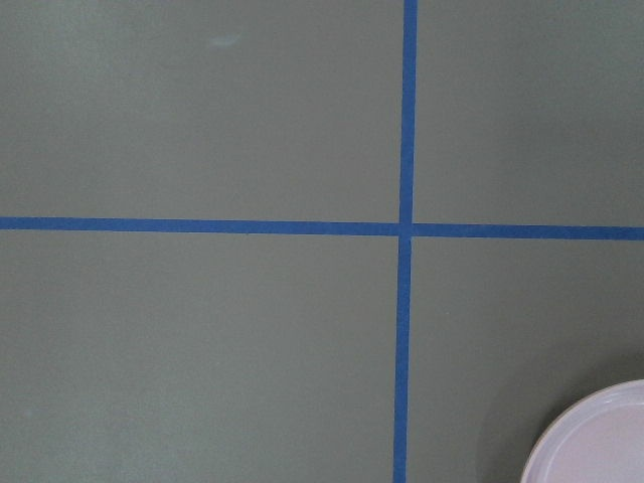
From where this photo was taken, how far away is the surface at (201, 81)? Roughly is fine. ~36 centimetres
How far off is the surface at (49, 97) from whoever took this picture? Roughly is fine. ~37 centimetres
Estimate the distance between the camera and the surface at (416, 232). Roughly is fine. ~36 centimetres
Let me know the depth of the surface at (348, 361). Roughly is fine. ~37 centimetres
What's the distance to the surface at (144, 247) from the camera position? Roughly is fine. ~37 centimetres
Quick check: how far is the surface at (348, 361) from the surface at (416, 232)? Roughly is fine. ~11 centimetres
Kindly provide the distance between the surface at (141, 175) and the surface at (144, 247). Roughly is fine. ~6 centimetres
